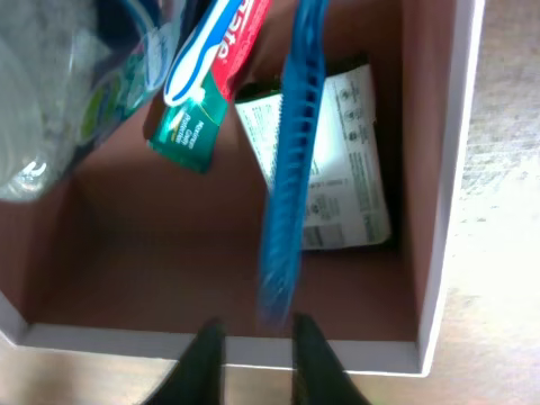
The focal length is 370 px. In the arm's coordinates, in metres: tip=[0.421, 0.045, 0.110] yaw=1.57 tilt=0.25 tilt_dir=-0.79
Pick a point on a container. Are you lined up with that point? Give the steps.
Container: pixel (98, 270)
Spot straight below the gripper: (266, 255)
Error right in the image ~ -0.108 m
Error up in the image ~ -0.077 m
Image right, in the arm's axes = (cos(yaw), sin(yaw)) = (cos(1.57), sin(1.57)) = (0.001, 1.000)
Image up, in the arm's axes = (-sin(yaw), cos(yaw)) = (-1.000, 0.001)
Move = error right * image right + error up * image up = -0.108 * (0.001, 1.000) + (-0.077) * (-1.000, 0.001) = (0.077, -0.108) m
Target = tip + move = (0.421, 0.045) + (0.077, -0.108) = (0.498, -0.063) m
Length of the move = sqrt(0.077**2 + (-0.108)**2) = 0.133 m
Lined up (within 0.02 m)? 0.133 >= 0.02, so no
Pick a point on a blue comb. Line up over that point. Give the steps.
Blue comb: pixel (303, 78)
Spot straight below the gripper: (266, 255)
Error right in the image ~ 0.006 m
Error up in the image ~ 0.047 m
Image right, in the arm's axes = (cos(yaw), sin(yaw)) = (cos(1.57), sin(1.57)) = (0.001, 1.000)
Image up, in the arm's axes = (-sin(yaw), cos(yaw)) = (-1.000, 0.001)
Move = error right * image right + error up * image up = 0.006 * (0.001, 1.000) + 0.047 * (-1.000, 0.001) = (-0.047, 0.006) m
Target = tip + move = (0.421, 0.045) + (-0.047, 0.006) = (0.374, 0.051) m
Length of the move = sqrt((-0.047)**2 + 0.006**2) = 0.047 m
Lined up before moving (within 0.02 m)? 0.047 >= 0.02, so no
